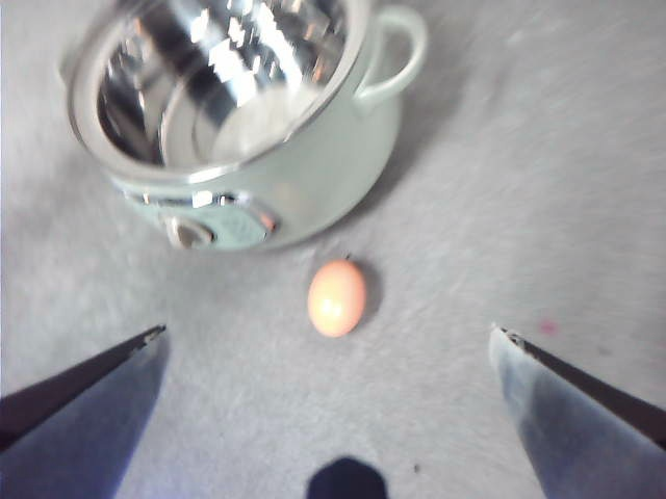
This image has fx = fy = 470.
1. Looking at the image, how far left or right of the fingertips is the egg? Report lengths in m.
0.003 metres left.
